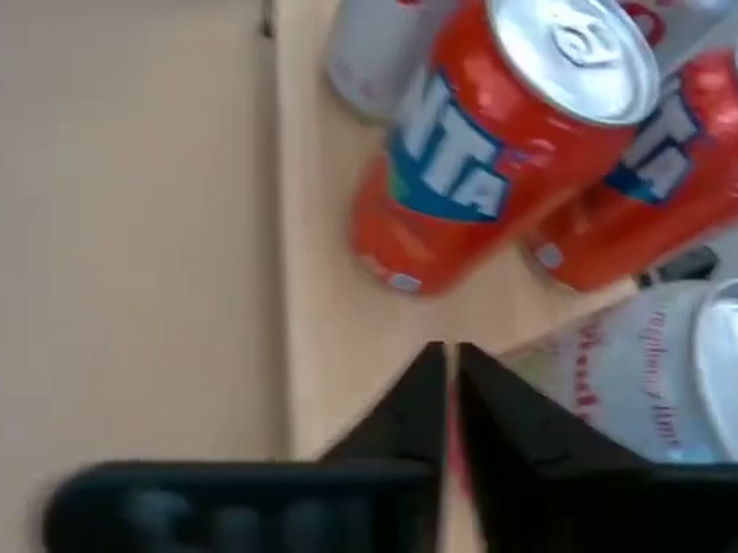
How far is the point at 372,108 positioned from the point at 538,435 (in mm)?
212

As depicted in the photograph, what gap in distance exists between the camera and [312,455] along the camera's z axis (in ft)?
0.633

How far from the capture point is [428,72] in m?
0.144

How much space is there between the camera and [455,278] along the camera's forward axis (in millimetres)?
206

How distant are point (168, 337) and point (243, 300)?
3.8 cm

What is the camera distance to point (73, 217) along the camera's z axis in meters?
0.243

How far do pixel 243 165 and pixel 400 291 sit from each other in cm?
11.9

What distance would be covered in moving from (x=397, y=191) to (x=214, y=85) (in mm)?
174

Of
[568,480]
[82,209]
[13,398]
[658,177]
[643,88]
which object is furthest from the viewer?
[82,209]

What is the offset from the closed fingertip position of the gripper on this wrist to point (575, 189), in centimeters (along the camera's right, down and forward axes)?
(4.4, -4.5, 3.8)

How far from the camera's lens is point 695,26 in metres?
0.201

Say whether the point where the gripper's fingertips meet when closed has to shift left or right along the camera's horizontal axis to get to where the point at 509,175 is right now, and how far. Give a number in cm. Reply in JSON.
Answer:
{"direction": "right", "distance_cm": 2.1}

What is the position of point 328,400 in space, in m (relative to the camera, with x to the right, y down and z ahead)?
(-0.016, 0.049, 0.201)

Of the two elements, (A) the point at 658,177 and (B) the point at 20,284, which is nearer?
(A) the point at 658,177

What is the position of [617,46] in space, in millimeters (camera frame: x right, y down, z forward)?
(70, -65, 136)

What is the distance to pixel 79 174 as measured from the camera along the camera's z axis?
251 millimetres

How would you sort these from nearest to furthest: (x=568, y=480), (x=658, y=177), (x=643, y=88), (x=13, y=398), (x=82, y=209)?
(x=568, y=480) → (x=643, y=88) → (x=658, y=177) → (x=13, y=398) → (x=82, y=209)

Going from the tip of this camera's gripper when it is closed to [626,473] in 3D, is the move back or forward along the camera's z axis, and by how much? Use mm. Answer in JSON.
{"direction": "back", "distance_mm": 70}

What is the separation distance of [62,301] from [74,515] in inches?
8.79

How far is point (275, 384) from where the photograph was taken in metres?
0.242

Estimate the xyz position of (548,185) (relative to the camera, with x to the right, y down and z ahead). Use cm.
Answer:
(5.1, -2.6, 14.0)

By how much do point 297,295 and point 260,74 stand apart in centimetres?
16.3

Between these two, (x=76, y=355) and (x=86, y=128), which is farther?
(x=86, y=128)

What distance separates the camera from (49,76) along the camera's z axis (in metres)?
0.265

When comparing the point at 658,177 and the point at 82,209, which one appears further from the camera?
the point at 82,209

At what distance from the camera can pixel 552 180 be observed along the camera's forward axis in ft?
0.451

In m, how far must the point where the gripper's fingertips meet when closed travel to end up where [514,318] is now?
0.143
